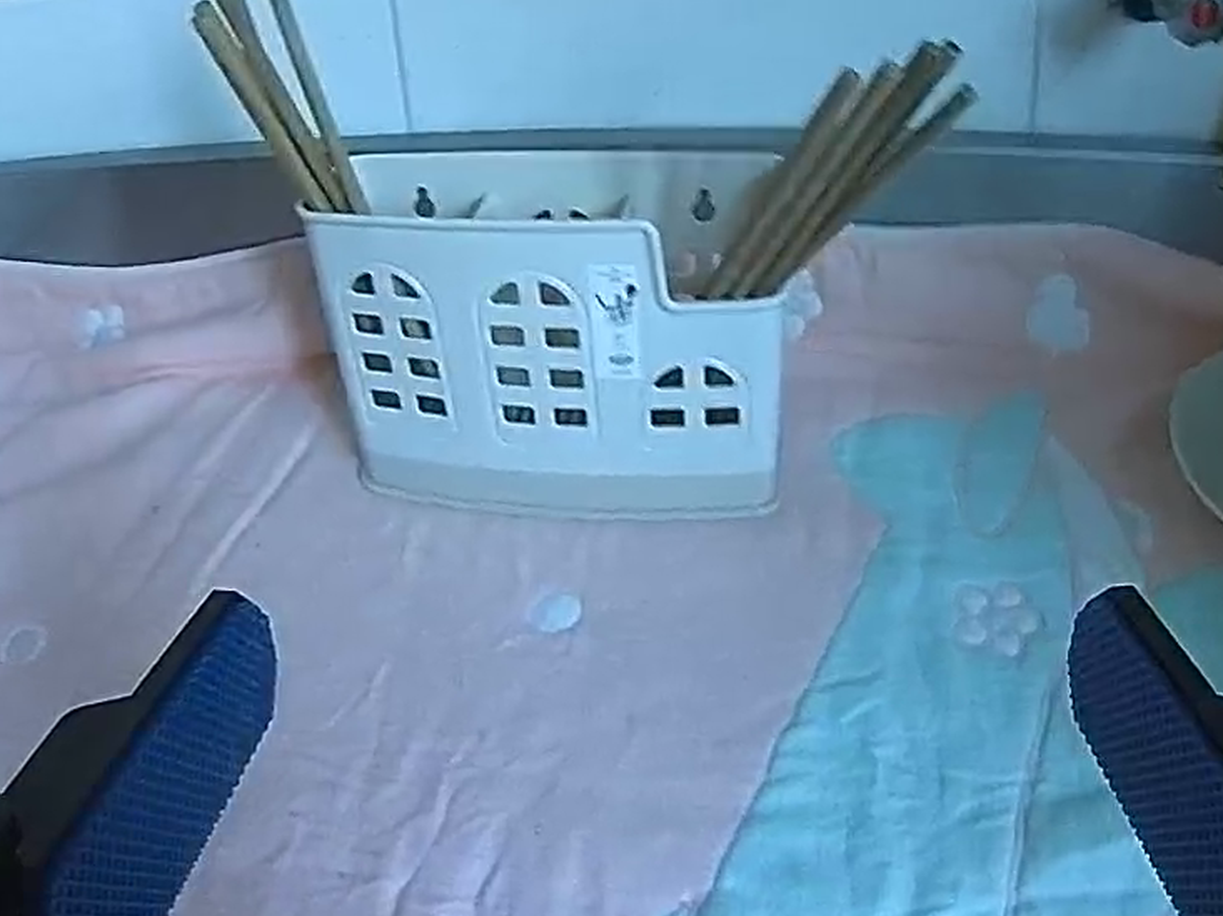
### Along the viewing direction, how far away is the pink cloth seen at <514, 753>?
Around 33.3 cm.

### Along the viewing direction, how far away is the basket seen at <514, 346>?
Around 40.1 cm.

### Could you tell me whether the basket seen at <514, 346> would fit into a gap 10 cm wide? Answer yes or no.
No.

